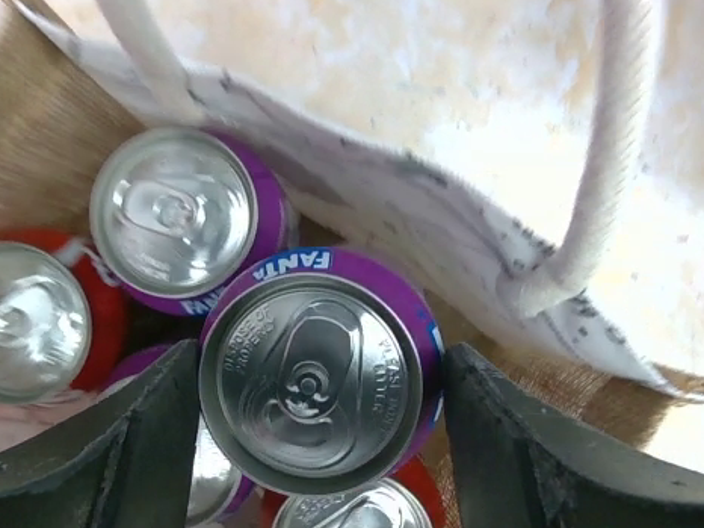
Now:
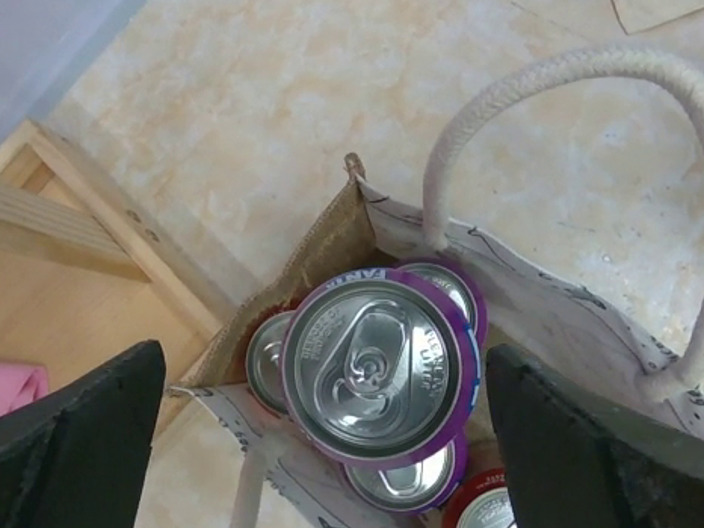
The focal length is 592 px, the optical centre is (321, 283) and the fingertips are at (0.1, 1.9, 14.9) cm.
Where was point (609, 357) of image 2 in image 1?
[463, 256]
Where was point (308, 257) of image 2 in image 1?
out of view
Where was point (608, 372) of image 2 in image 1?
[464, 276]
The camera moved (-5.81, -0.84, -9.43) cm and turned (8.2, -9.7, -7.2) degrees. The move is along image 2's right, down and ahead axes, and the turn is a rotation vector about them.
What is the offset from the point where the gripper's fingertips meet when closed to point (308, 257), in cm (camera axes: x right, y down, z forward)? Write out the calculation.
Match in image 1: out of view, so can't triangulate
Depth by eye ~ 28.5 cm
Right of the camera = (x - centre x) * depth / focal length = (308 - 321) * 28.5 / 592 = -0.6 cm
Down from the camera = (y - centre y) * depth / focal length = (257 - 283) * 28.5 / 592 = -1.3 cm
From the fingertips = (right, down, depth) - fingertips = (-0.6, -1.3, 28.5) - (0.1, 1.9, 14.9) = (-0.7, -3.2, 13.6) cm
Between the fingers? no
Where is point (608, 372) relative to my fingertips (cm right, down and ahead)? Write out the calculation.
Match in image 1: (464, 276)
Lens distortion: small
Corrected for the turn = (464, 276) rotated by (-8.2, 9.7, 7.2) degrees = (572, 389)
Shift in x = 572 - 608 = -36 px
Pixels from centre = 572 - 321 = 251 px
Depth = (focal length * move right - pixels from centre * move ahead) / shift = (592 * (-5.81) - 251 * (-9.43)) / (-36) = (-3439.52 - (-2366.93)) / (-36) = -1072.59 / (-36) = 29.8 cm
Right of the camera = (x - centre x) * depth / focal length = (608 - 321) * 29.8 / 592 = 14.4 cm
Down from the camera = (y - centre y) * depth / focal length = (372 - 283) * 29.8 / 592 = 4.5 cm
From the fingertips = (right, down, depth) - fingertips = (14.4, 4.5, 29.8) - (0.1, 1.9, 14.9) = (14.3, 2.6, 14.9) cm
Between the fingers? no
